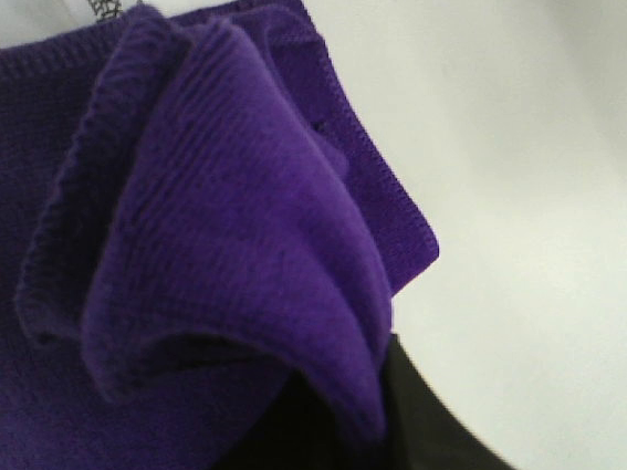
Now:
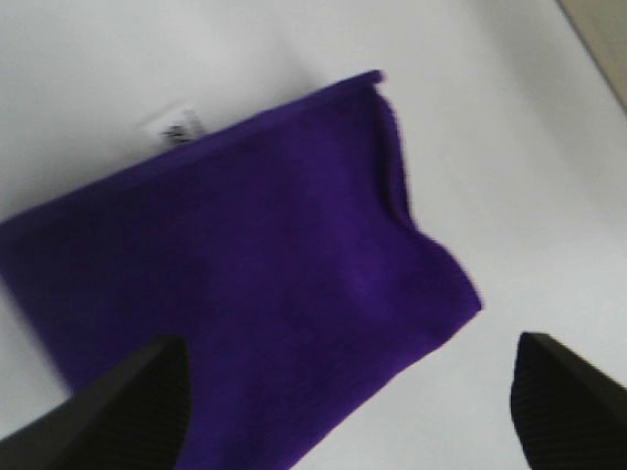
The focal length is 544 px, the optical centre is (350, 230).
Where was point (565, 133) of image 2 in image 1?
[585, 60]
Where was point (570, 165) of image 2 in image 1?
[586, 99]
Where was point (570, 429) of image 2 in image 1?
on the gripper
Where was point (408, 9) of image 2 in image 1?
out of view
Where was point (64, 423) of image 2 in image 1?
on the gripper
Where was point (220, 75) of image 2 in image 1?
out of view
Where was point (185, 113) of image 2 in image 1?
out of view
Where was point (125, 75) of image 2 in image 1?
out of view
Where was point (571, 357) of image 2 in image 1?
on the gripper
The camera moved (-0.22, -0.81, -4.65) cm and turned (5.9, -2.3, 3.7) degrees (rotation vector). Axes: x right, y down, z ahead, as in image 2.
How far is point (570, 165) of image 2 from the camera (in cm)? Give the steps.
In image 1: (586, 99)
Lens distortion: small
Without the rotation = (586, 99) rotated by (-5.9, 2.3, -3.7) degrees = (600, 140)
Shift in x = 600 - 570 = 30 px
Pixels from centre = 600 - 350 = 250 px
Depth = (focal length * move right - pixels from centre * move ahead) / shift = (544 * (-0.22) - 250 * (-4.65)) / 30 = (-119.68 - (-1162.5)) / 30 = 1042.82 / 30 = 34.8 cm
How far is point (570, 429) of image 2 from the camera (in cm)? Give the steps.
In image 1: it moves with the camera, so can't triangulate
Depth by eye ~ 9.6 cm
